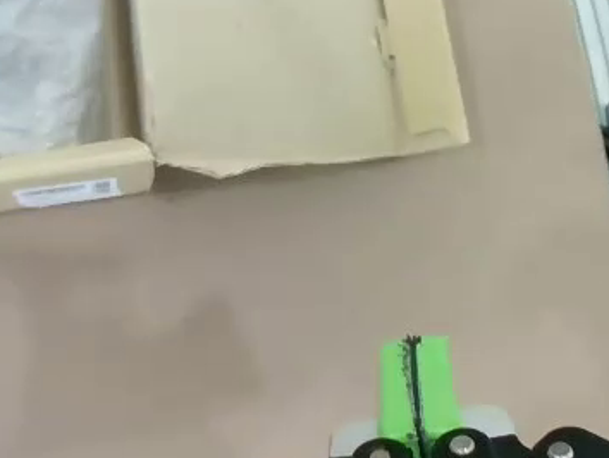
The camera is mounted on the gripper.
Can you see whether pixel (x=556, y=31) or pixel (x=57, y=54) is farther from the camera? Answer: pixel (x=556, y=31)
Can you see whether pixel (x=599, y=47) or pixel (x=343, y=457) is farther from the camera? Answer: pixel (x=599, y=47)
I want to know how far pixel (x=599, y=47) is from pixel (x=105, y=253). (in millimeters) Answer: 571
What depth does the camera see pixel (x=105, y=253) at (millimeters)? Answer: 359
